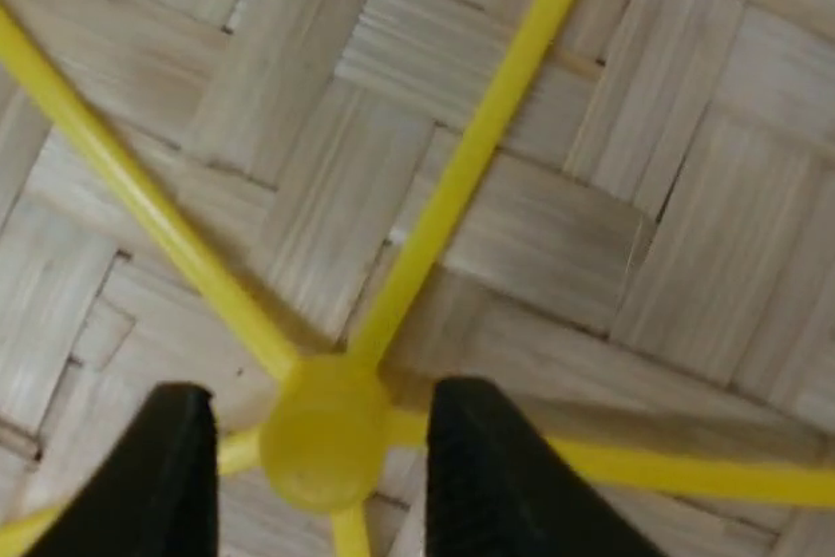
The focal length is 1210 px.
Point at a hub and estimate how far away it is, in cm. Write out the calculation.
Location: (323, 433)
Edge pixels: (295, 505), (363, 366)
Size in pixels = √((363 - 295)² + (505 - 366)²) = 155 px
True size ≈ 1.7 cm
Distance = focal length × true size / size in pixels = 1210 × 1.7 / 155 = 13.3 cm
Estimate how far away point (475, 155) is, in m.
0.147
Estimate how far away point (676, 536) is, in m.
0.152
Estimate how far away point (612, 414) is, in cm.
14.8
